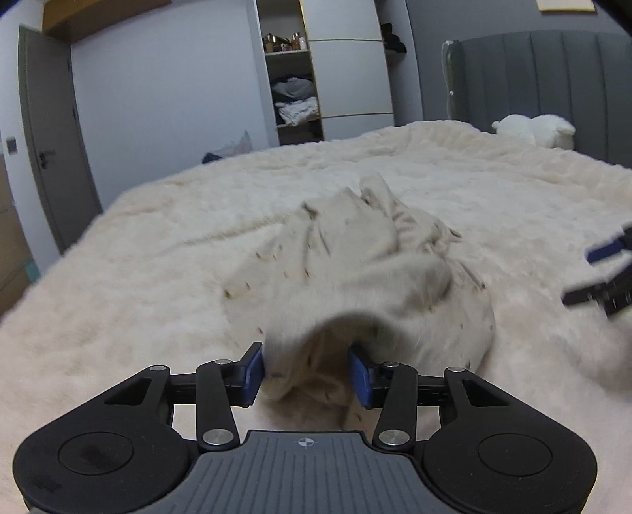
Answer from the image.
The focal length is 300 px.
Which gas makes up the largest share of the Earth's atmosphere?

Nitrogen

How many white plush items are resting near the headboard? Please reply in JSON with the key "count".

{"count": 1}

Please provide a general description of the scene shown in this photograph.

The photograph shows a bedroom in which a two-fingered gripper is positioned at a crumpled beige cloth with small dark markings. The cloth rests on a bed with a fluffy cream cover, and part of another dark device with a blue tip is visible at the right edge. In the background are a grey door, a wardrobe with open shelves, and a grey upholstered headboard.

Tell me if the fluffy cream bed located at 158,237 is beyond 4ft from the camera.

Nope

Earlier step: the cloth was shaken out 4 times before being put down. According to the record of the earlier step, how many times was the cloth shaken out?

4 times

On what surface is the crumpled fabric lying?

It is lying on a bed with a soft, fluffy cover.

